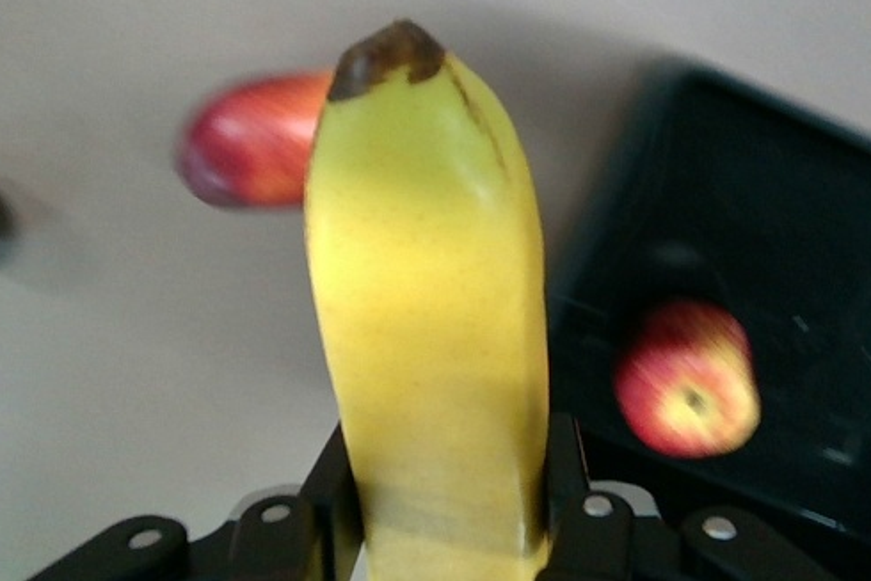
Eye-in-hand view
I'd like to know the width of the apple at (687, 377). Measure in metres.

Around 0.065m.

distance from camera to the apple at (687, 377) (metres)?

Around 0.317m.

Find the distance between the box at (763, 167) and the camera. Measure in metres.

Around 0.346m.

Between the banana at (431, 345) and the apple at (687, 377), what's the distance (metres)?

Around 0.241m.

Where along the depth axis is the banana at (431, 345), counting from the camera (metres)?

Around 0.105m.

